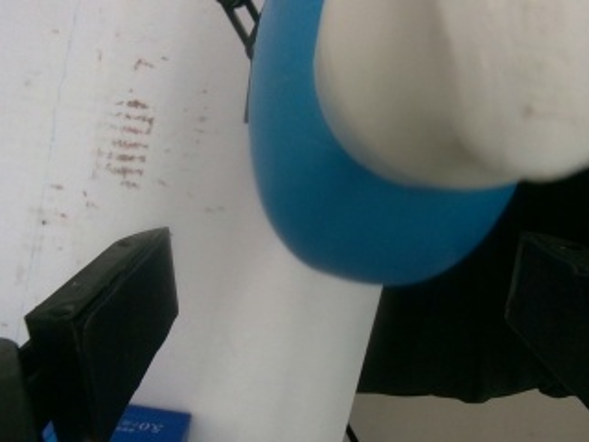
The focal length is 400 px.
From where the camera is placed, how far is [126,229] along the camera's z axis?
1.118 ft

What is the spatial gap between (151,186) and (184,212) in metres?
0.035

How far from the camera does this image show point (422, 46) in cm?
7.3

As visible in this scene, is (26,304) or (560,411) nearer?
(26,304)

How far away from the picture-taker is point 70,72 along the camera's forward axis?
32.9 cm

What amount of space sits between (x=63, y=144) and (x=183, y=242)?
12.7cm

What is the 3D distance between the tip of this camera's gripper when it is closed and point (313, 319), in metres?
0.256

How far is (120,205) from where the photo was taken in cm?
33.9

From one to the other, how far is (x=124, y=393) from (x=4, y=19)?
373 millimetres

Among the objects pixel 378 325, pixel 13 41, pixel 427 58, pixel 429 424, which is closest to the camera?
pixel 427 58

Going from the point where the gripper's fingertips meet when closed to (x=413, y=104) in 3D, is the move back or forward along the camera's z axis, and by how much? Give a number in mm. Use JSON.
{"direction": "back", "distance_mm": 38}

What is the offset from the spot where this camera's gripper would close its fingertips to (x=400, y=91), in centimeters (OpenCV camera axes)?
(0.9, -3.3, -3.6)

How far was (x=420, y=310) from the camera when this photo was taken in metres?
0.451

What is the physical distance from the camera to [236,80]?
1.105 ft

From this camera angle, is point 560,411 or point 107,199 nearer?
point 107,199

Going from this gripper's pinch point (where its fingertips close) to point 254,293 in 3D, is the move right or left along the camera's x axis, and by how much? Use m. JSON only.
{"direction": "left", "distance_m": 0.046}

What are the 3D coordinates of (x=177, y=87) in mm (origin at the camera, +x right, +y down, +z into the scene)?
(-98, -111, 335)

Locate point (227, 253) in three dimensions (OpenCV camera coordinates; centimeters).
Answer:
(-5.8, 2.8, 34.7)

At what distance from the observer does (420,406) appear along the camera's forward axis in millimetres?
998

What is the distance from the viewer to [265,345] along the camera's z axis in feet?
1.168

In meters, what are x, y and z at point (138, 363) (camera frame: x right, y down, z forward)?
(-0.032, 0.029, 0.082)

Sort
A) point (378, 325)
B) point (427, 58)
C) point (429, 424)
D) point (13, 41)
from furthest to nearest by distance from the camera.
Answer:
point (429, 424) > point (378, 325) > point (13, 41) > point (427, 58)

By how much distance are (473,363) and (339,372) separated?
0.191 meters

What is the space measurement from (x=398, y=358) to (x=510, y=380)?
0.134 metres

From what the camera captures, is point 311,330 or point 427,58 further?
point 311,330

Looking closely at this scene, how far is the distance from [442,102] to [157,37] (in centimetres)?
32.2

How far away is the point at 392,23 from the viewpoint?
0.249 feet
